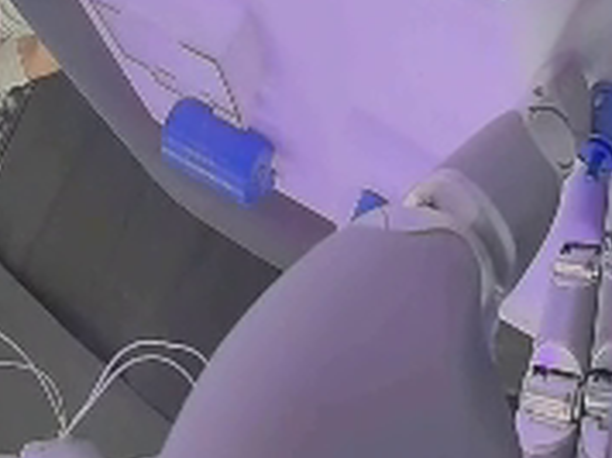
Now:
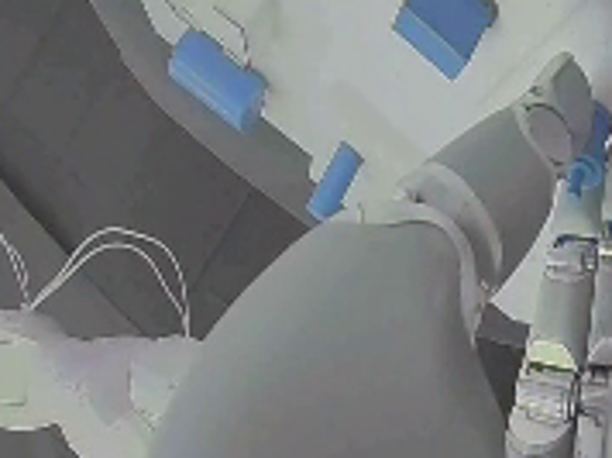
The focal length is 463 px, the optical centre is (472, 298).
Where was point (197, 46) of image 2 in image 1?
[189, 115]
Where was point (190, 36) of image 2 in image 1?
[181, 106]
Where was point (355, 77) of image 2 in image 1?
[368, 95]
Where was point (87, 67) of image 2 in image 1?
[118, 186]
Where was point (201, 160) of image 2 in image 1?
[240, 261]
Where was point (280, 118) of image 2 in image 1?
[297, 188]
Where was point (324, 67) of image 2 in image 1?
[329, 95]
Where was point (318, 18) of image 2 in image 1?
[308, 24]
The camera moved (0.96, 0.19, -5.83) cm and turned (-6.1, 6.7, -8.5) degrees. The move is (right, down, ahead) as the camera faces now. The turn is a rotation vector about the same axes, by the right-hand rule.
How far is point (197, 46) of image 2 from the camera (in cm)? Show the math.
In image 1: (189, 115)
Lens distortion: too large to triangulate
Depth by eye ≈ 24.9 cm
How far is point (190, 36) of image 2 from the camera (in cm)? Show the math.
In image 1: (181, 106)
Lens distortion: too large to triangulate
Depth by eye ≈ 24.8 cm
